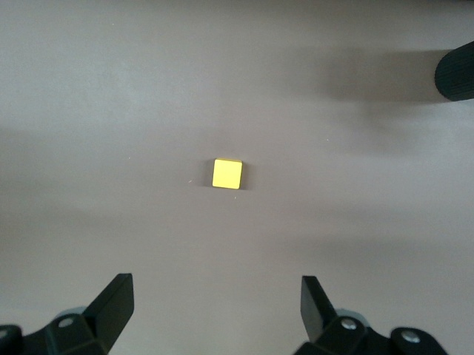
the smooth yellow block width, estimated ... 5 centimeters.
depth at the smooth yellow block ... 52 centimeters.
